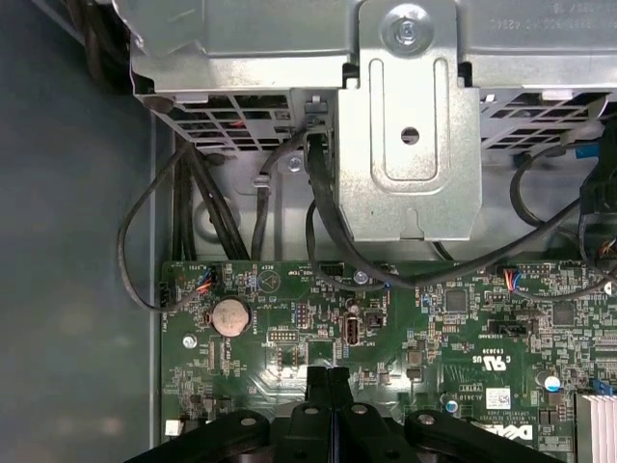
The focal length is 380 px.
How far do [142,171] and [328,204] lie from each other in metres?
0.109

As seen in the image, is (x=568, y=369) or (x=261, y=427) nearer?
(x=261, y=427)

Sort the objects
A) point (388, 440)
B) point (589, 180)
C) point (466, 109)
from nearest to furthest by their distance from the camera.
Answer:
point (388, 440) < point (466, 109) < point (589, 180)

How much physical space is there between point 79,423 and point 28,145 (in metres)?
0.102

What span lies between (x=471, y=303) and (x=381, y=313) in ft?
0.163

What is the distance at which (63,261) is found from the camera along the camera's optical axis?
134 mm

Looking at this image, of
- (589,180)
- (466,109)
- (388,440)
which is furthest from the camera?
(589,180)

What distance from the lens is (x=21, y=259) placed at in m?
0.114

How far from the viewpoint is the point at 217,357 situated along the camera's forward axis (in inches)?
8.27

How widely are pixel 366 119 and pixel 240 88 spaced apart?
0.150 ft

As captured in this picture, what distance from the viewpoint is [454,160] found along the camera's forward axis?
12.9cm

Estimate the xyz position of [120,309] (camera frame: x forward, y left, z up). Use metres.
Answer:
(0.174, 0.085, -0.033)

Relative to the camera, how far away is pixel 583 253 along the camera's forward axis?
198 mm

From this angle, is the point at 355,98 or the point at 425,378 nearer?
the point at 355,98

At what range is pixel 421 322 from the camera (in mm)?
208

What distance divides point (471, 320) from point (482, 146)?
3.74 inches

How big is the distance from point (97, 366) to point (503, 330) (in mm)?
198

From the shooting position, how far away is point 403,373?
0.207 meters

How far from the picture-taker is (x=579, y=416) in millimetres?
201

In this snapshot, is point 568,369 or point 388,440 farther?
point 568,369

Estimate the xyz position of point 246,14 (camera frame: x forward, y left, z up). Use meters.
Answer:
(0.132, 0.021, 0.077)

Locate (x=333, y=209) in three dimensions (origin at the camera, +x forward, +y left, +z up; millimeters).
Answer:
(140, -10, 9)

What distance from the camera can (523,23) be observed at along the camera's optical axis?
13.0 centimetres
